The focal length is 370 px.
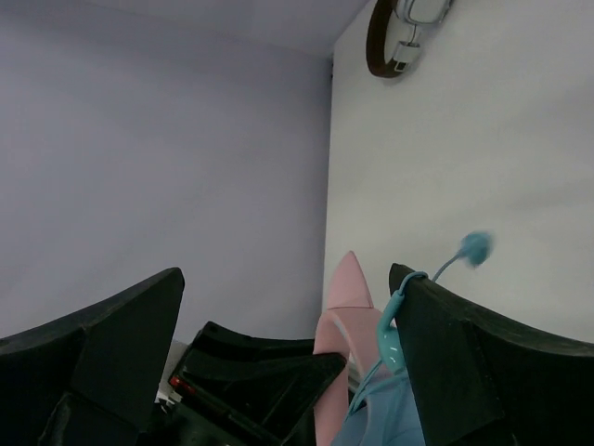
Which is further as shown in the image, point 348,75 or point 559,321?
point 348,75

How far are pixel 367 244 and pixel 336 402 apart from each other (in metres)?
0.39

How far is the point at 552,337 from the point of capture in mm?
78

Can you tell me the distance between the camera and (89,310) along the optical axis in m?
0.10

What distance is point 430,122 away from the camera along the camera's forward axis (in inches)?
19.98

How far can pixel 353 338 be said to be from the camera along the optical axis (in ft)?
0.71

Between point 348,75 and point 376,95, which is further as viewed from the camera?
point 348,75

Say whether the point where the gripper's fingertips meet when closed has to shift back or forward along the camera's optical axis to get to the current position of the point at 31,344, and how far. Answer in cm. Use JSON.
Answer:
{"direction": "back", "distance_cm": 7.7}

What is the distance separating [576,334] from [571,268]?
55 millimetres

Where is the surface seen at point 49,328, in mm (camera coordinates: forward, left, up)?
(84, 58, -24)

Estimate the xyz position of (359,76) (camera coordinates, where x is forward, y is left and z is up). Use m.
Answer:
(0.723, -0.120, 0.295)

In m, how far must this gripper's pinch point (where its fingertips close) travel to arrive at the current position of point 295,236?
0.71

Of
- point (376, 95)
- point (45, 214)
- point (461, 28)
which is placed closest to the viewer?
point (461, 28)

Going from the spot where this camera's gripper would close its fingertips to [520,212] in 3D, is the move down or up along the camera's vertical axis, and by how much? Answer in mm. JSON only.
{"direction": "up", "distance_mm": 33}

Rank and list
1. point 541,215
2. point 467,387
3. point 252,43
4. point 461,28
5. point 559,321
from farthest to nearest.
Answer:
point 252,43 → point 461,28 → point 541,215 → point 559,321 → point 467,387

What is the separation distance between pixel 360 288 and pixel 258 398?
0.386 feet

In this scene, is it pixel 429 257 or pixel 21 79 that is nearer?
pixel 429 257

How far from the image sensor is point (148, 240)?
76.1 cm

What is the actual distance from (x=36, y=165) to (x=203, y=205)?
327 mm

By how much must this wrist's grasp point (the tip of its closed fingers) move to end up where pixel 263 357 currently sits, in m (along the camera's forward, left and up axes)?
(0.149, 0.024, -0.088)

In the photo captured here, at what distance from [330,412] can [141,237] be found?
0.60 metres

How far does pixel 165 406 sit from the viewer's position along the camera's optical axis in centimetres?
28.3

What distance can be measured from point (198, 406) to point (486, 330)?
0.812 ft

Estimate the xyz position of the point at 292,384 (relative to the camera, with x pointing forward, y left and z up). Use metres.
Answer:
(0.274, 0.005, -0.119)

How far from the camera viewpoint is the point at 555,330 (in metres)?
0.32

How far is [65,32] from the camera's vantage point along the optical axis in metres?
0.74

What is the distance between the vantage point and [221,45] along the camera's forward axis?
0.85 metres
